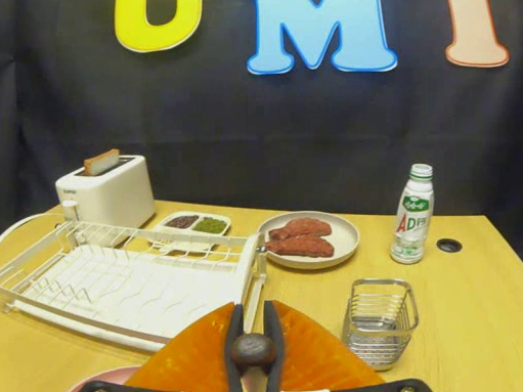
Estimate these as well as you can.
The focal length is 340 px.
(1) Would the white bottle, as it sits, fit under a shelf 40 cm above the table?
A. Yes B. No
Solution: A.
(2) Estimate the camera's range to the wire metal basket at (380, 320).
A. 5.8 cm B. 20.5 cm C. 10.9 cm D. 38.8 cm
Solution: D.
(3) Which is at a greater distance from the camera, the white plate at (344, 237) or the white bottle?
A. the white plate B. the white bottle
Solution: A.
